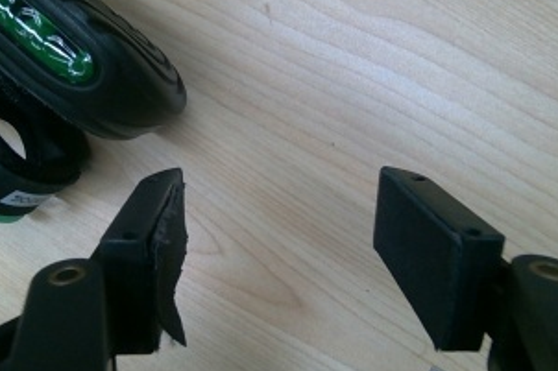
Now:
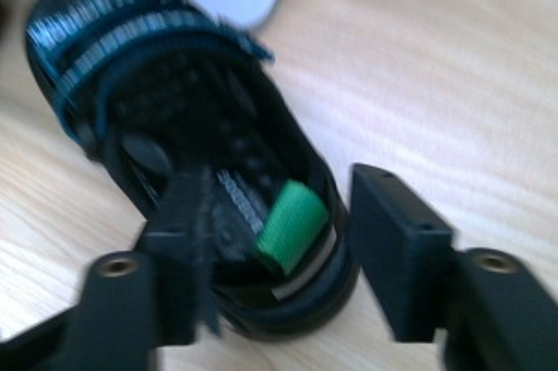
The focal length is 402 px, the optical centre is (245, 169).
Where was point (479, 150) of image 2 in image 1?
out of view
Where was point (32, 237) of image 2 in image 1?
out of view
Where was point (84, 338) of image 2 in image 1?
on the gripper
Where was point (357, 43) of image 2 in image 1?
out of view
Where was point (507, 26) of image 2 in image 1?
out of view
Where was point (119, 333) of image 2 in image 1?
on the gripper
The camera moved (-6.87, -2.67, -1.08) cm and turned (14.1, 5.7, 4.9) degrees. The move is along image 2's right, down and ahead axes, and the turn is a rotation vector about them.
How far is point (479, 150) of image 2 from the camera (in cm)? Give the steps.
Same point in image 1: out of view, so can't triangulate
Estimated depth: about 20.3 cm
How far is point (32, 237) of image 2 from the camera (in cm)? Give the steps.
Same point in image 1: out of view, so can't triangulate
Estimated depth: about 18.6 cm
